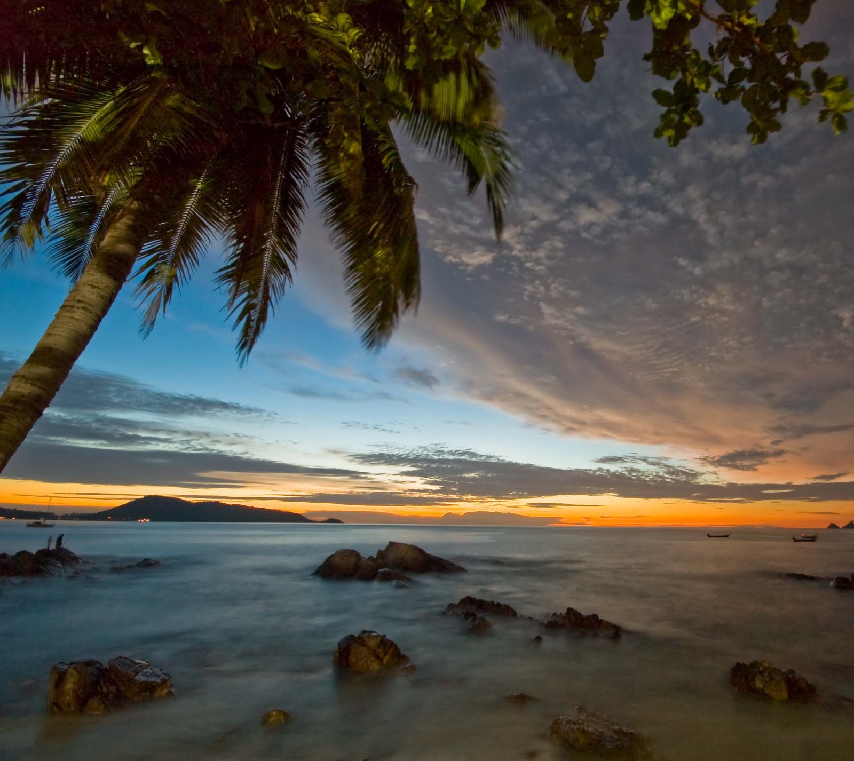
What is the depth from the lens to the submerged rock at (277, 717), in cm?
636.7
